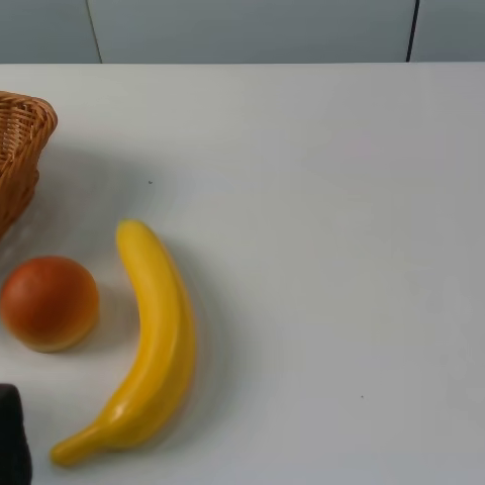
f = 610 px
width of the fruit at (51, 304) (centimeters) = 6
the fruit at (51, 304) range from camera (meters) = 0.40
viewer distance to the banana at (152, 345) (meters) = 0.39
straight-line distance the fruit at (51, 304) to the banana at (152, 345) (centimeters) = 7
